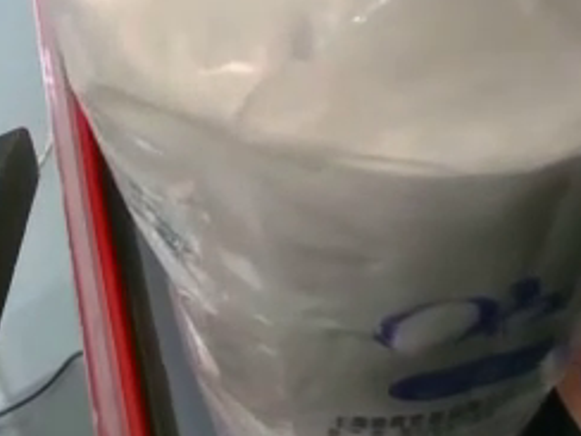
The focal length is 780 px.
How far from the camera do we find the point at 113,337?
22.9 cm

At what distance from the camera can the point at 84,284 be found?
0.835ft

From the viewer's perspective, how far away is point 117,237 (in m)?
0.25

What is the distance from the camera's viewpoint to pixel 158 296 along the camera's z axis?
0.23 m

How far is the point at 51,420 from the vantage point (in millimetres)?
1108

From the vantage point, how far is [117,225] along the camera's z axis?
25.2 centimetres

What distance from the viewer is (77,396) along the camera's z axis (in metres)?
1.12

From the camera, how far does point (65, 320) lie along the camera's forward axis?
1.19 meters

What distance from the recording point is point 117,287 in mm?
240
